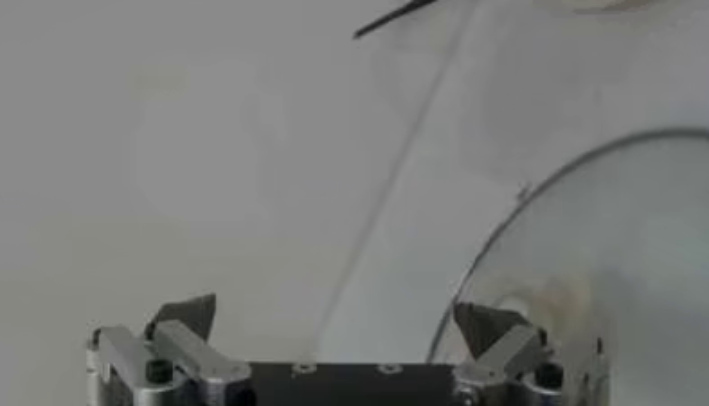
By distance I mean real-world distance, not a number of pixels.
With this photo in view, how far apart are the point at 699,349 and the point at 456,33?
496mm

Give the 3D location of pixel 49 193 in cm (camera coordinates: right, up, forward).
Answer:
(-31.7, 1.0, 58.8)

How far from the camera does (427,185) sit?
58.4 centimetres

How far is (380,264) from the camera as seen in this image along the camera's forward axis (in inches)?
23.87

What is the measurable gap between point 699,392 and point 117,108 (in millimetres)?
543

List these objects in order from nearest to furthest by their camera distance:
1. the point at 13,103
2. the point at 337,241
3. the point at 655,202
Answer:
the point at 655,202 < the point at 13,103 < the point at 337,241

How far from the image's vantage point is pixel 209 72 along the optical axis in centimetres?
61.1

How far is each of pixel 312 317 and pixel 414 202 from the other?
0.19 metres

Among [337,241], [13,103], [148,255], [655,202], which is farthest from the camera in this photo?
[337,241]

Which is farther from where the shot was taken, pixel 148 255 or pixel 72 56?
pixel 148 255

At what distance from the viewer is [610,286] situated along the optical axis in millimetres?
303

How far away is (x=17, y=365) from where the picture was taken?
608 mm

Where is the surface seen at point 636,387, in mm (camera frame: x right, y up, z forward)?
(119, -78, 265)

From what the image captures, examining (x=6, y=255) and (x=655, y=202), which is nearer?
(x=655, y=202)

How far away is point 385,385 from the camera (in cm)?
16.5

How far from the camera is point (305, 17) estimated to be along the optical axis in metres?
0.63

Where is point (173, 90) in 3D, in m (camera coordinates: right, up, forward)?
(-0.191, 0.118, 0.604)

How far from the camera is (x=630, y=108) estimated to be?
1.163 ft

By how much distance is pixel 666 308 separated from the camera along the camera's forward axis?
0.885ft

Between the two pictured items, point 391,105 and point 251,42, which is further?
point 391,105

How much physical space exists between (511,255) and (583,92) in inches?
4.76

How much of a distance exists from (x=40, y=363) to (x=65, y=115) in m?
0.27

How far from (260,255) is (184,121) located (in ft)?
0.56
